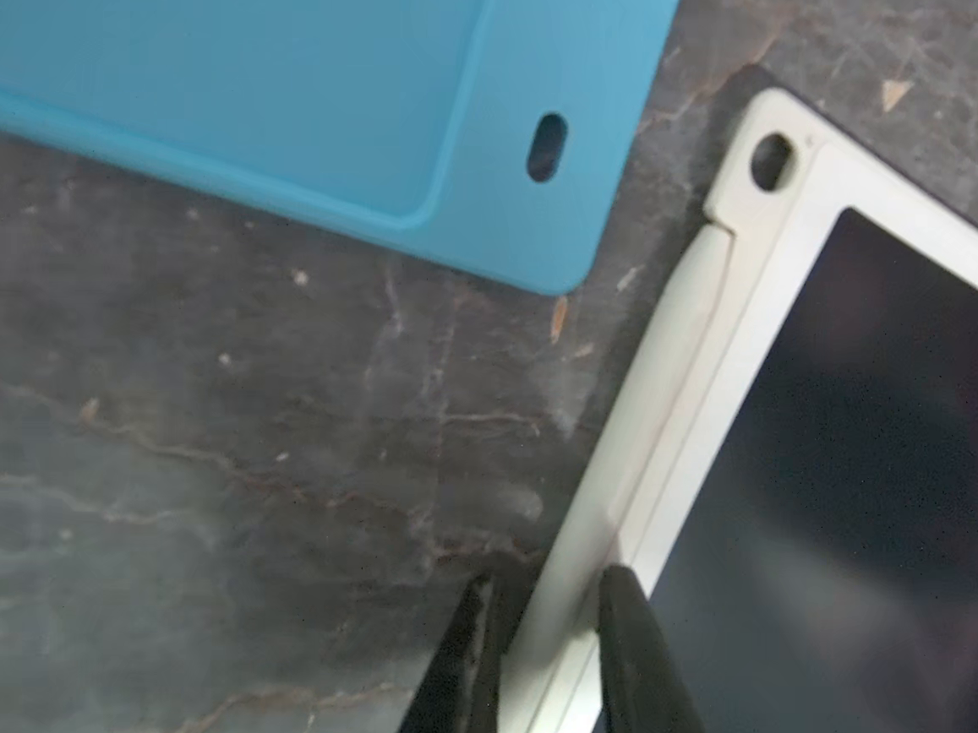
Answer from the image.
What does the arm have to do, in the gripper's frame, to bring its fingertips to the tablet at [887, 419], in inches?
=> 2.3 inches to the right, 1.0 inches up, 0.6 inches forward
